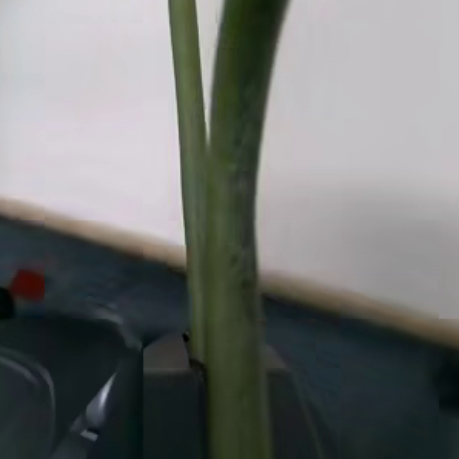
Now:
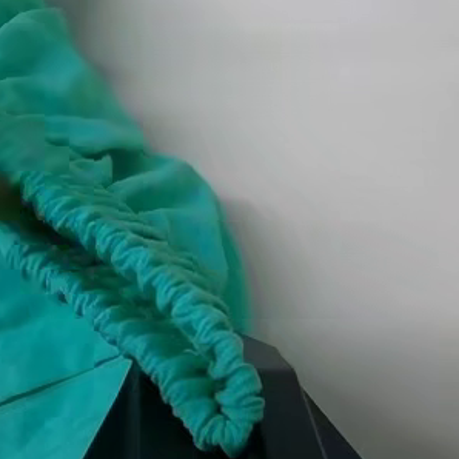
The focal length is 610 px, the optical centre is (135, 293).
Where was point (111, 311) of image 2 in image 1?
moved
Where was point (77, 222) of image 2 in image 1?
moved
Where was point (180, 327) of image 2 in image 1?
moved
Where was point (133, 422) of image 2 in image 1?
on the gripper
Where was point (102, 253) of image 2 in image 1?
moved
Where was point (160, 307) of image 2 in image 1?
moved
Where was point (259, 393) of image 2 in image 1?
on the gripper
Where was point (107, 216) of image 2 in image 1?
moved
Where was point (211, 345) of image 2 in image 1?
moved
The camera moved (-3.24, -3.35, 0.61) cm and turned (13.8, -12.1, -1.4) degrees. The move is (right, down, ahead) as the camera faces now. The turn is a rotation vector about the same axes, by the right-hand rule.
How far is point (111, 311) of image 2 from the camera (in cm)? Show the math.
In image 1: it moved, so can't triangulate
Depth by eye ≈ 7.4 cm
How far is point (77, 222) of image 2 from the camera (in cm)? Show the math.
In image 1: it moved, so can't triangulate
Depth by eye ≈ 7.8 cm
